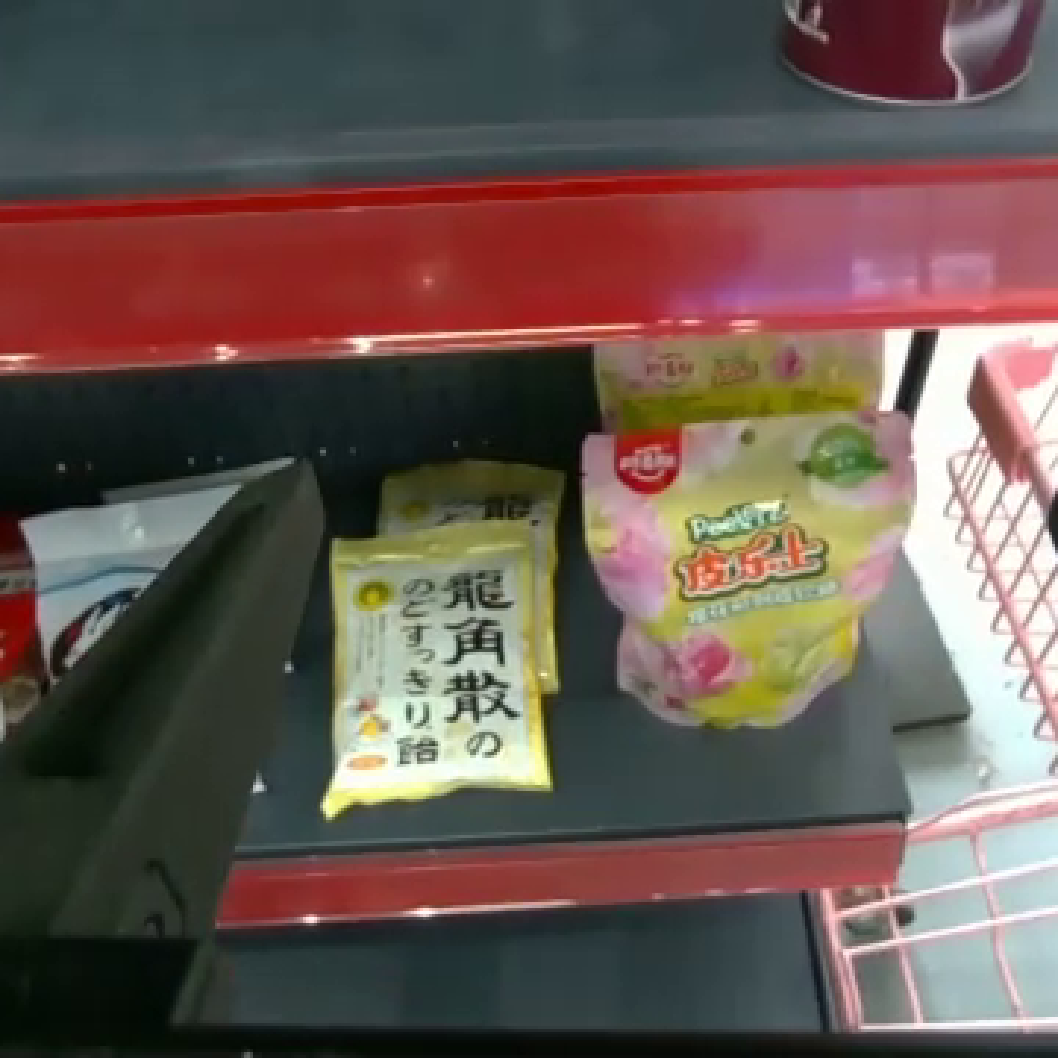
1. Reading across the image the way English is read, which one comes later, the yellow pouch near (439, 724) or the maroon can near (883, 48)?
The maroon can
2. As the camera sees it, on which side, left or right, is the yellow pouch near (439, 724) free to be touched without a sideways swipe also catching the maroon can near (883, 48)?
Left
3. If the camera may only move in a straight line, which of the maroon can near (883, 48) or the yellow pouch near (439, 724) is the shorter trip to bump?
The maroon can
